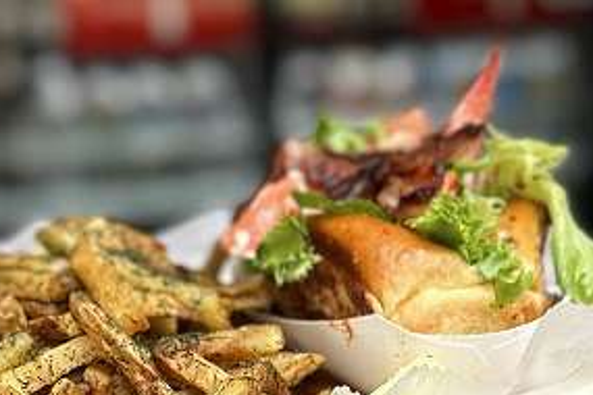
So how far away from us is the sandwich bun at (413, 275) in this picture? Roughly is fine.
~0.69 meters
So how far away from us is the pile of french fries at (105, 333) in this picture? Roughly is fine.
~0.64 meters
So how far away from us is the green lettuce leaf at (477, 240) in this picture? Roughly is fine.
~0.68 meters
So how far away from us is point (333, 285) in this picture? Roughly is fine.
~0.72 meters
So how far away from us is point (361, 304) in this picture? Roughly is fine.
~0.70 meters
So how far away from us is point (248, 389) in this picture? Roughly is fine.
~0.62 meters
